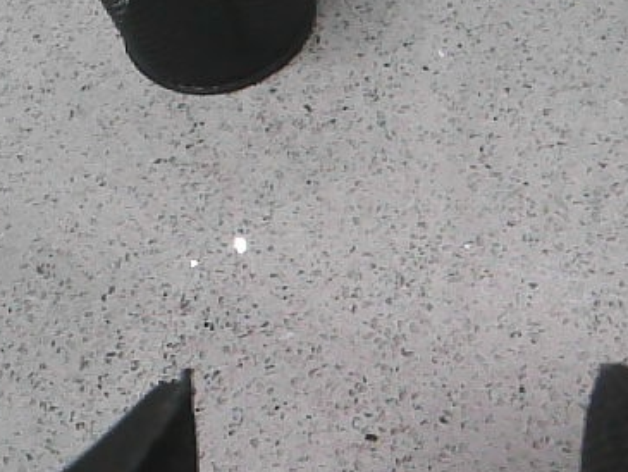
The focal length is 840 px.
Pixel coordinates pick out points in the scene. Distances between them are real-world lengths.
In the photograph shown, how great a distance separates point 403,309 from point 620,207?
3.37 inches

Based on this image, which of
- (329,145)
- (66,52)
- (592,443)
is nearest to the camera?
(592,443)

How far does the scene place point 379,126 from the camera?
324mm

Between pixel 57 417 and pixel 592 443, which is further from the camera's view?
pixel 57 417

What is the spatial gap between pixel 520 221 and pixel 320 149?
82mm

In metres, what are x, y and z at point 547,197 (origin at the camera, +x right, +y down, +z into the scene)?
(0.085, -0.014, 0.298)

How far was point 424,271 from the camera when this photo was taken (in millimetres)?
295

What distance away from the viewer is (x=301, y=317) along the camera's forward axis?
0.971 feet

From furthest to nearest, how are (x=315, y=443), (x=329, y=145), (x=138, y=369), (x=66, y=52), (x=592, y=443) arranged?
(x=66, y=52)
(x=329, y=145)
(x=138, y=369)
(x=315, y=443)
(x=592, y=443)

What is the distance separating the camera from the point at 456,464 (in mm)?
265

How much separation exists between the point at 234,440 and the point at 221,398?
15 millimetres

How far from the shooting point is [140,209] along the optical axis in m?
0.326

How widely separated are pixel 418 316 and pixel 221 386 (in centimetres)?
7.1

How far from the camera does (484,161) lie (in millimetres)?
309

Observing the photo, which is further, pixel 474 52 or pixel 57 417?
pixel 474 52

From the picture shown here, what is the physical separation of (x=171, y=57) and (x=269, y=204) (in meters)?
0.069

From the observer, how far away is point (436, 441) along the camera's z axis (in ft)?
0.883

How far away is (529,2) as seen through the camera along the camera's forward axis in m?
0.337

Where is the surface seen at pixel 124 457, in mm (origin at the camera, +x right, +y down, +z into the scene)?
(-20, 24, 94)

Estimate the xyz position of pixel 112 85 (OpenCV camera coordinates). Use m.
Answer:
(-0.082, -0.062, 0.355)

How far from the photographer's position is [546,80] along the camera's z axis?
320 millimetres

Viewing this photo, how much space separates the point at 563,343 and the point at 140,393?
143 mm

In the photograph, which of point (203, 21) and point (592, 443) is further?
point (203, 21)
